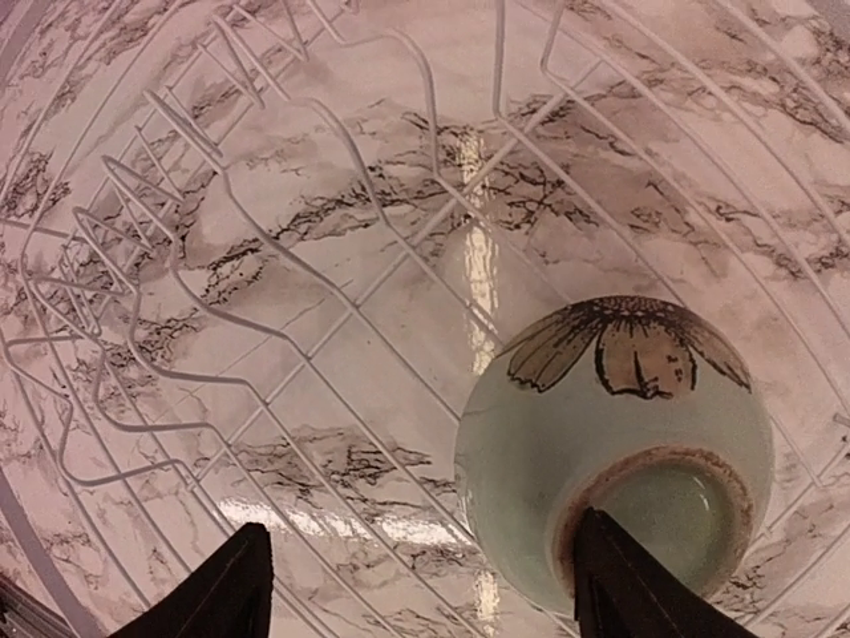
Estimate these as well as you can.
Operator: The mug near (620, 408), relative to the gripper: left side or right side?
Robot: Should be right.
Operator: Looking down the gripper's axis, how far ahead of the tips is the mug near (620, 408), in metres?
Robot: Looks like 0.027 m.
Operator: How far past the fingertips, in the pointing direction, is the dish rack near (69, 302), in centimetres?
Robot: It's 17.7 cm.
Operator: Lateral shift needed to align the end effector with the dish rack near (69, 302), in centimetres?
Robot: Something like 24.2 cm to the left.
